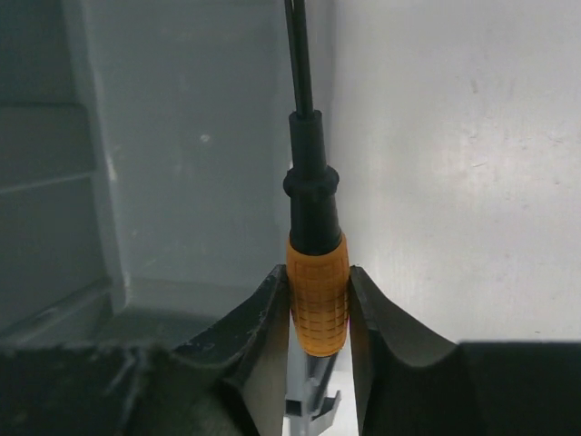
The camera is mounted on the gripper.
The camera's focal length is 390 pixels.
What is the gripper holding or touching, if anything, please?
A slim black object with an orange section

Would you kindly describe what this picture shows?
Two dark gripper fingers hold a slim black object with an orange section, above a pale surface with a grey, tray-like area to the left.

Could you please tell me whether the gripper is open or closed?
The gripper's fingers are nearly closed, with only a narrow gap between them.

Let me know the depth of the spot at (314,241).
12.2 cm

